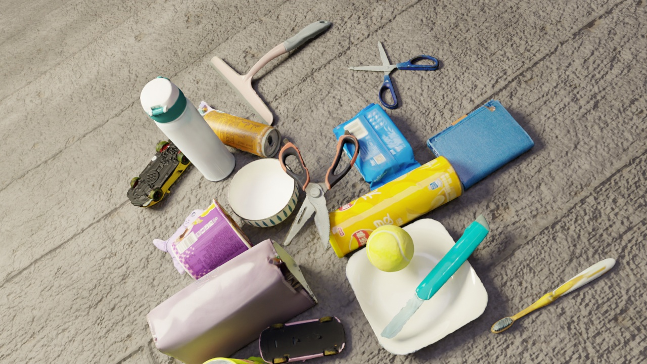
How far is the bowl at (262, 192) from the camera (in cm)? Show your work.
Edge pixels: (226, 194), (299, 193)
Actual size across the line of sight ≈ 12.0 cm
Size in pixels = √((299 - 226)² + (194 - 193)²) = 73 px
Focal length ≈ 460 px
Distance = focal length × actual size / size in pixels = 460 × 12.0 / 73 = 75.6 cm
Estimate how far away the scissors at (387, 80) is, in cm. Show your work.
Edge pixels: (383, 106), (434, 57)
Actual size across the line of sight ≈ 13.2 cm
Size in pixels = √((434 - 383)² + (106 - 57)²) = 71 px
Distance = focal length × actual size / size in pixels = 460 × 13.2 / 71 = 85.5 cm
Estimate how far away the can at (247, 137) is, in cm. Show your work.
Edge pixels: (203, 118), (281, 140)
Actual size across the line of sight ≈ 14.9 cm
Size in pixels = √((281 - 203)² + (140 - 118)²) = 81 px
Distance = focal length × actual size / size in pixels = 460 × 14.9 / 81 = 84.6 cm
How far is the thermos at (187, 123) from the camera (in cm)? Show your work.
Edge pixels: (147, 83), (227, 177)
Actual size across the line of sight ≈ 20.7 cm
Size in pixels = √((227 - 147)² + (177 - 83)²) = 123 px
Distance = focal length × actual size / size in pixels = 460 × 20.7 / 123 = 77.4 cm
